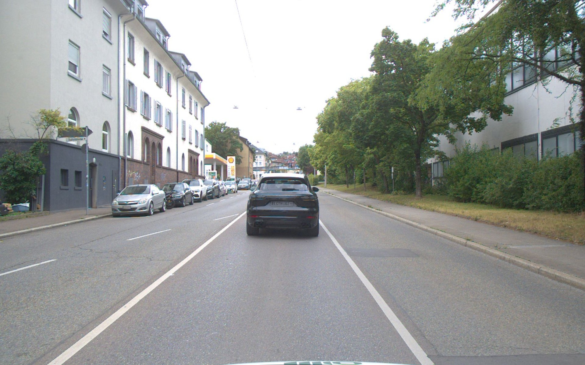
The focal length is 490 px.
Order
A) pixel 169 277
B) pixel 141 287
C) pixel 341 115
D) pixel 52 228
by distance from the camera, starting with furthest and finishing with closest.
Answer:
pixel 341 115
pixel 52 228
pixel 169 277
pixel 141 287

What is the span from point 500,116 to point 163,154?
26846 millimetres

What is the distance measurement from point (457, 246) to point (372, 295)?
5.71m

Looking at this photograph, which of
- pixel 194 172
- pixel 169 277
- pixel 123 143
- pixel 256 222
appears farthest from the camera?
pixel 194 172

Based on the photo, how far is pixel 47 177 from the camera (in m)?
21.6

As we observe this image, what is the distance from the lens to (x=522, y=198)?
19284 mm

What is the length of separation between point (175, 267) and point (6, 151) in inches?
673

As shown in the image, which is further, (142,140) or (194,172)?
(194,172)

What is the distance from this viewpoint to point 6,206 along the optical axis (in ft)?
61.7

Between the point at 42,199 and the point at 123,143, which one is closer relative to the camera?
the point at 42,199

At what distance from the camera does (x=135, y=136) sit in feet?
111

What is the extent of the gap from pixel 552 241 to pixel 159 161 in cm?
3409

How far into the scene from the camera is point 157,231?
14725 mm

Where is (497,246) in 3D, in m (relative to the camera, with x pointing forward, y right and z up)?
(10.81, 4.39, -1.40)

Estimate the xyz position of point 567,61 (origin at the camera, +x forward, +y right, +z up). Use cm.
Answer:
(1494, 819, 343)

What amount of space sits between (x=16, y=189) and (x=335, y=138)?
115 ft

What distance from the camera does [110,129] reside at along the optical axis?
95.7ft

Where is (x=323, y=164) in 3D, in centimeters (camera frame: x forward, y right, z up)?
(7843, 410, 237)

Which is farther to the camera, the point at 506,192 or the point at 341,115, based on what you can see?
the point at 341,115

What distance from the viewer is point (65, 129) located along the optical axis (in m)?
21.0

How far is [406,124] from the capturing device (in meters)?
30.3

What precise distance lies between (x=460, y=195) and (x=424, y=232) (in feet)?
38.6

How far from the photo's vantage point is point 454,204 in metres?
22.4
